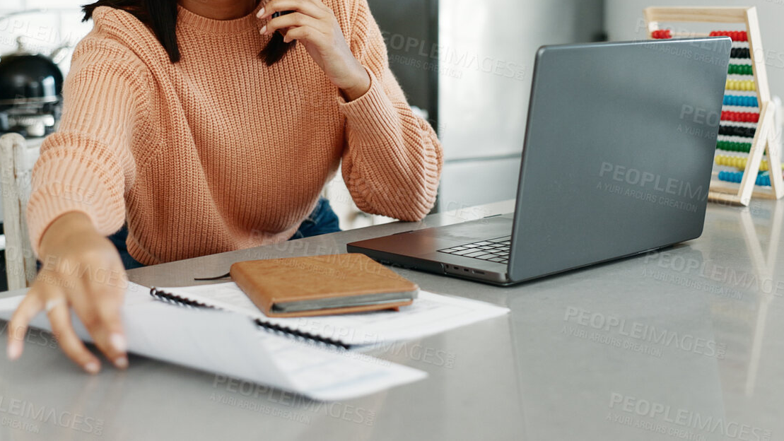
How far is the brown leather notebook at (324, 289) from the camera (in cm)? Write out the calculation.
Edges: (242, 291), (407, 279)
True size ≈ 15.7 cm
Size in the image = √((407 - 242)² + (291 - 279)²) = 165 px
Focal length ≈ 1100 px
Depth = focal length × true size / size in the image = 1100 × 15.7 / 165 = 104.7 cm
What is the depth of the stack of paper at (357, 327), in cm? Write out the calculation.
Edges: (150, 294), (509, 309)
True size ≈ 33.4 cm
Size in the image = √((509 - 150)² + (309 - 294)²) = 359 px
Depth = focal length × true size / size in the image = 1100 × 33.4 / 359 = 102.3 cm
